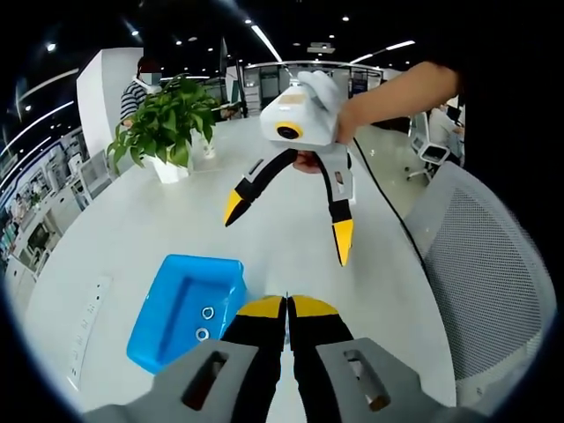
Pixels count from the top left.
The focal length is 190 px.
<question>Could you estimate how much farther pixel (395, 184) is from the camera than pixel (235, 82), in mm? No need to be exact. Tell me briefly.</question>
<answer>It's 531 mm farther away.</answer>
<question>How far apart are pixel (198, 278) and pixel (266, 71) in real space, point to point, in mm? No need to be exact. Tell me briefly.</question>
<answer>It's about 6183 mm.</answer>
<question>Quick sanity check: pixel (286, 363) more than 80 mm out from the camera? True or false?</question>
<answer>True</answer>
<question>Tell me how far it is between pixel (404, 270) and pixel (305, 111). Report lengths in mm. No need to be exact. Tell me briefly.</question>
<answer>264 mm or so.</answer>
